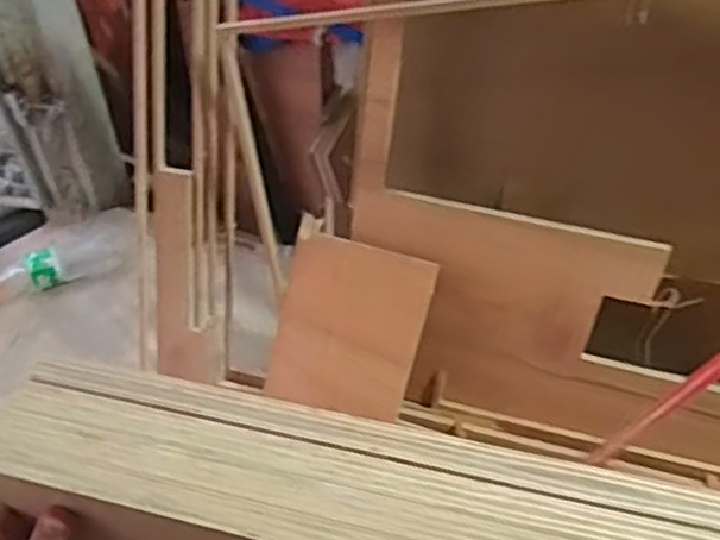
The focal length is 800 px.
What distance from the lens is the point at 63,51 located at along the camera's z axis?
2011 mm

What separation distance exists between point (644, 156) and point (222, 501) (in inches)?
57.75

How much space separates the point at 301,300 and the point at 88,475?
51.85 inches

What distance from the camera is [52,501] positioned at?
0.405 m

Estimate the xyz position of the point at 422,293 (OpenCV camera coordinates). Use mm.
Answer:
(122, 52, 1661)

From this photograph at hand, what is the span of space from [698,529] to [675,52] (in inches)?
53.50

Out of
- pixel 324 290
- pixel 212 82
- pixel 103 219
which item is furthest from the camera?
pixel 103 219

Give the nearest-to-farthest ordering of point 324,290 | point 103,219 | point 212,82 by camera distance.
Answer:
point 212,82, point 324,290, point 103,219

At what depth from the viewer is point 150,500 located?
384 mm

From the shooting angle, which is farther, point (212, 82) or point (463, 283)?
point (463, 283)

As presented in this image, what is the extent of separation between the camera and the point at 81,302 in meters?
2.145

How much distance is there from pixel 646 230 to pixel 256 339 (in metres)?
0.984

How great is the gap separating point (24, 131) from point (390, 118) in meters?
1.075

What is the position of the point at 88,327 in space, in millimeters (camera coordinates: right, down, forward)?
(-746, 158, 2127)

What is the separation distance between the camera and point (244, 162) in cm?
164.6

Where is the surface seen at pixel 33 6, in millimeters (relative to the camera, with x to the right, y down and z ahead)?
(-770, -614, 1889)

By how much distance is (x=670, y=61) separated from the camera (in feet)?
5.187

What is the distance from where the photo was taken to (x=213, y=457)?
40.3 cm

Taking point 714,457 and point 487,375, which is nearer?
point 714,457

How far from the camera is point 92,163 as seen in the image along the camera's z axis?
7.311 feet

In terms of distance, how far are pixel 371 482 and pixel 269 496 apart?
0.169ft

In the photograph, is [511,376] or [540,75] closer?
[540,75]

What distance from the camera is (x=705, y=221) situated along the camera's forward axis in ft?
5.519
